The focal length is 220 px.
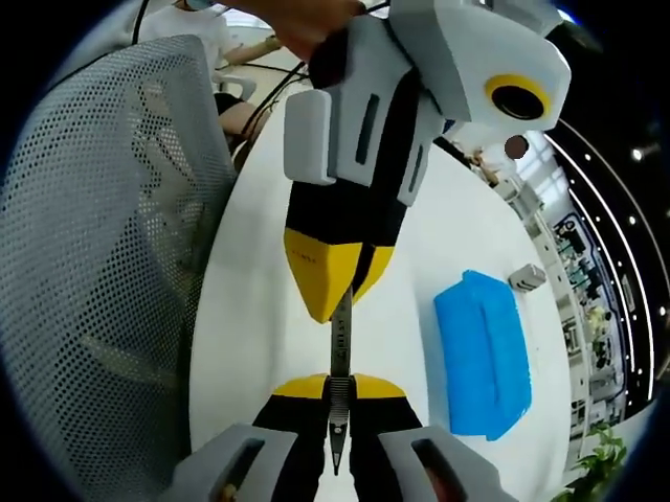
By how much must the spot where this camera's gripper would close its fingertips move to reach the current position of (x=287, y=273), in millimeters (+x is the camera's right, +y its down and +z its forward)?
(-43, -57, 41)

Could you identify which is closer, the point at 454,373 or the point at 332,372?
the point at 332,372

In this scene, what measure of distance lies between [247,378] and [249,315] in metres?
0.042

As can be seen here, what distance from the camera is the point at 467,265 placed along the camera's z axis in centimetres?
29.5

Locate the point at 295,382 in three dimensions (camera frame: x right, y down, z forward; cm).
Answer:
(-1.9, 5.1, 8.7)

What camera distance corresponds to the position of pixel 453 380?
17.0 centimetres

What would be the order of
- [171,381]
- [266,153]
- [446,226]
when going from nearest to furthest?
[171,381] < [266,153] < [446,226]

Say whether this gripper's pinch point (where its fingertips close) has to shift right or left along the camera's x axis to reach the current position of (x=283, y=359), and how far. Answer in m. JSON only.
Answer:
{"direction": "left", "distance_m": 0.040}

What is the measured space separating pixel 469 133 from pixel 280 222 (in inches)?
159.59

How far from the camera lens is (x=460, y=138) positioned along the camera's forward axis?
2902 mm

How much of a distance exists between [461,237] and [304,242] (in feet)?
1.099

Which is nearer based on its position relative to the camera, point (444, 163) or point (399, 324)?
point (399, 324)

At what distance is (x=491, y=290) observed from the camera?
0.751 feet

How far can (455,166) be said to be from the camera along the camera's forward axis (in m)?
0.578

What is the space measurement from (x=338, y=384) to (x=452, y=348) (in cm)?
14.3

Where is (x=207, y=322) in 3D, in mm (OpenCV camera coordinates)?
(-84, 36, 123)

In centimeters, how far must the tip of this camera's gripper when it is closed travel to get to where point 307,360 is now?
2.9

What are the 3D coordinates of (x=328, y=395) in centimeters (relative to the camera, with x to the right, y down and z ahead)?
(-0.4, 5.8, 8.8)

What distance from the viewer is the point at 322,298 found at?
87mm

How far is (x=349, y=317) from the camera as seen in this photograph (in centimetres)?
10.4

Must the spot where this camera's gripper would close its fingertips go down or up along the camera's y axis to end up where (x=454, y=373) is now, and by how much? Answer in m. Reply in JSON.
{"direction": "down", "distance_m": 0.040}

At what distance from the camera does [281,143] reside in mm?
248

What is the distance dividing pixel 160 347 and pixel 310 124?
15.7 cm

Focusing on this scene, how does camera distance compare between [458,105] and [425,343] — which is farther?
[425,343]

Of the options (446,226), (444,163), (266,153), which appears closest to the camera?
(266,153)

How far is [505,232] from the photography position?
1.659 feet

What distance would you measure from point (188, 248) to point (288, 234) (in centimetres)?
11.7
